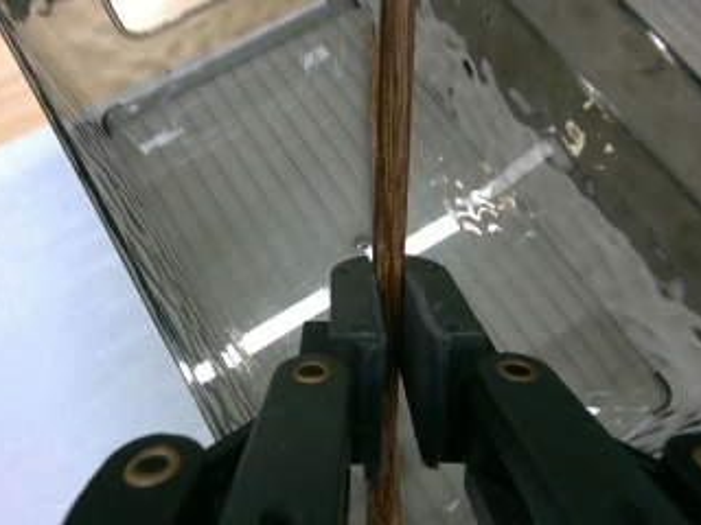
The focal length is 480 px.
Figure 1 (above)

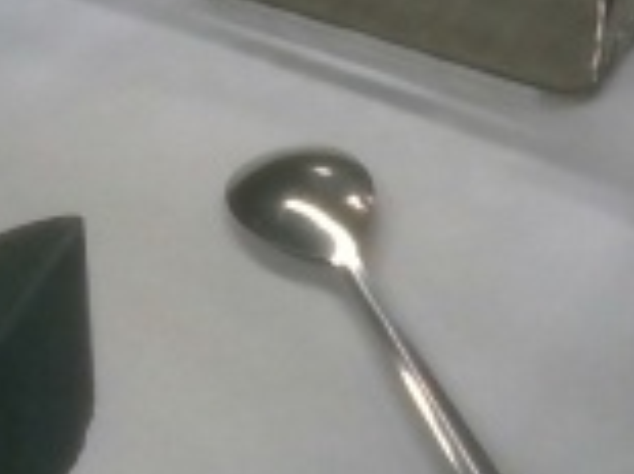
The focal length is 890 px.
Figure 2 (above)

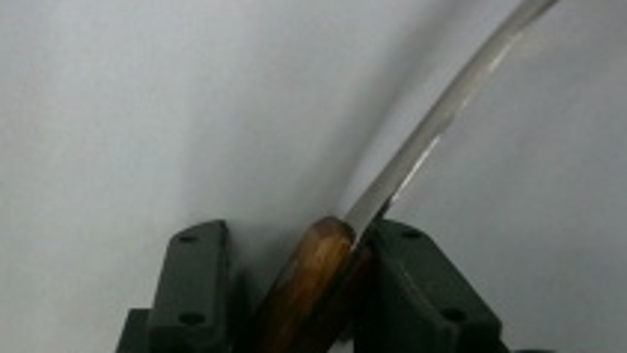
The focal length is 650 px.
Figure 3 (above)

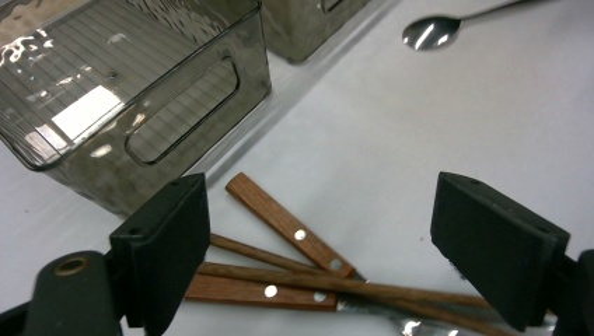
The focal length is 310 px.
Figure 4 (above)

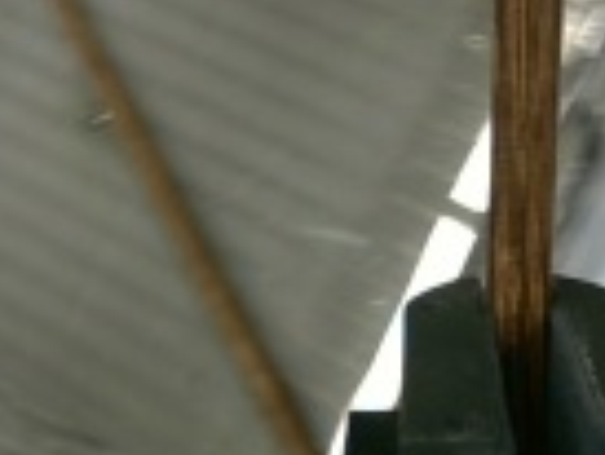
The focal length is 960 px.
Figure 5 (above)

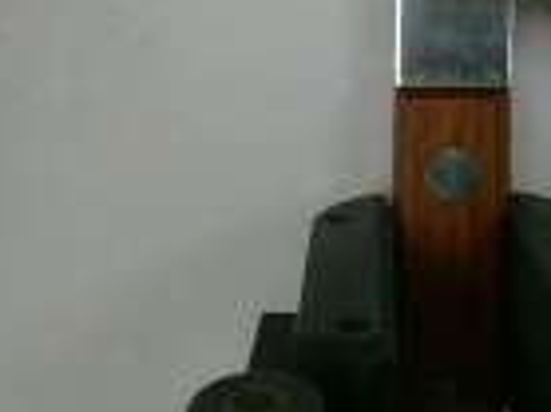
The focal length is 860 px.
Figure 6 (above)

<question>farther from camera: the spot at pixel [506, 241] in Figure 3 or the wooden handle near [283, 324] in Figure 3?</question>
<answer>The spot at pixel [506, 241] in Figure 3</answer>
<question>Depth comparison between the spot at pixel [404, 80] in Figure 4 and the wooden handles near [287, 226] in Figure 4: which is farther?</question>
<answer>The spot at pixel [404, 80] in Figure 4</answer>
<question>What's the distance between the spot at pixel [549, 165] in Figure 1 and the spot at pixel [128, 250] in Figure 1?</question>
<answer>6.3 inches</answer>
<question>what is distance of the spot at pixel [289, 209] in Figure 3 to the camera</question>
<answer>4.1 inches</answer>
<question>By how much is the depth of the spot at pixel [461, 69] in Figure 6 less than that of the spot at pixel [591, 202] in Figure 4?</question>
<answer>4.2 inches</answer>
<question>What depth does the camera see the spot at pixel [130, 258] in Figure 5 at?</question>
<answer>10.2 inches</answer>
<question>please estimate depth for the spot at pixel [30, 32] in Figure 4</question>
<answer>12.2 inches</answer>
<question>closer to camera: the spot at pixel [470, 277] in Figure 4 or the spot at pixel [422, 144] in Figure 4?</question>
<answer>The spot at pixel [470, 277] in Figure 4</answer>
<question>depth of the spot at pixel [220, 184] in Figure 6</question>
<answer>4.3 inches</answer>
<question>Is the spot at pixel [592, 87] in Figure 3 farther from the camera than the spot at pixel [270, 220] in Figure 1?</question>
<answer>No</answer>
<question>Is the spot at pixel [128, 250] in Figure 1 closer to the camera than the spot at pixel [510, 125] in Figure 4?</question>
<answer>Yes</answer>
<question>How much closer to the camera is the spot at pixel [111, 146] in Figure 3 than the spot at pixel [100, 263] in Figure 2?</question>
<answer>5.2 inches</answer>
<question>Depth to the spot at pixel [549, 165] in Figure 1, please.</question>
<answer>7.6 inches</answer>
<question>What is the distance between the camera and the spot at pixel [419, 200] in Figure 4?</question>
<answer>7.9 inches</answer>
